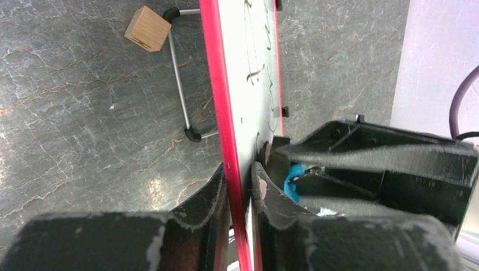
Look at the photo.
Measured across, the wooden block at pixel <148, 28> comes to 3.6 cm.
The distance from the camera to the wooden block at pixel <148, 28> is 23.3 cm.
